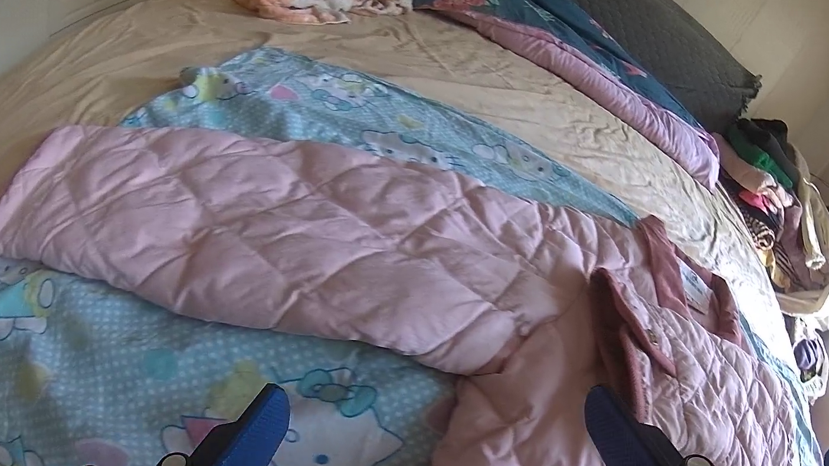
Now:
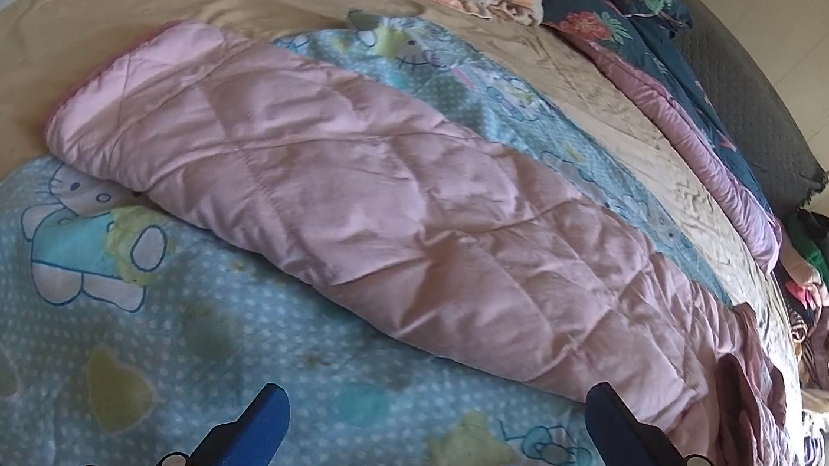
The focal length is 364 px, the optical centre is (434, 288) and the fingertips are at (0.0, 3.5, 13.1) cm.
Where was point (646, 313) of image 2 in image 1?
[439, 247]
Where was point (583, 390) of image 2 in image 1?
[321, 326]
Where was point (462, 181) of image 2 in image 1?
[232, 186]
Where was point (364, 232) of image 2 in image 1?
[147, 246]
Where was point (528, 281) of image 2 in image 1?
[266, 247]
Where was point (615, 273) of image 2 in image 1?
[398, 219]
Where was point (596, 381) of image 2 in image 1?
[334, 318]
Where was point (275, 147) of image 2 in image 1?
[99, 209]
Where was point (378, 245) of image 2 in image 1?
[154, 252]
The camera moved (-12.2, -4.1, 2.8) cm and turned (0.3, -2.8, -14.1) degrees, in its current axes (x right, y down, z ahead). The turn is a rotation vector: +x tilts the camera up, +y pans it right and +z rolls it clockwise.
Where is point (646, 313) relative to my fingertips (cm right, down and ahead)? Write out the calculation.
Same point in image 1: (439, 247)
Lens distortion: too large to triangulate
Estimated depth ≈ 21.6 cm
Right of the camera ≈ 14.3 cm
Down from the camera ≈ 1.7 cm
From the fingertips = (right, down, depth) - fingertips = (14.3, 1.7, 21.6) - (0.0, 3.5, 13.1) = (14.3, -1.8, 8.5) cm
Would closing now pinch that exact spot? no
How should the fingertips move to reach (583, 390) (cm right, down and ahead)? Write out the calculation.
Same point in image 1: (321, 326)
Lens distortion: too large to triangulate
Estimated depth ≈ 15.6 cm
Right of the camera ≈ 7.0 cm
Down from the camera ≈ 4.8 cm
From the fingertips = (right, down, depth) - fingertips = (7.0, 4.8, 15.6) - (0.0, 3.5, 13.1) = (7.0, 1.3, 2.5) cm
Would closing now pinch that exact spot? no
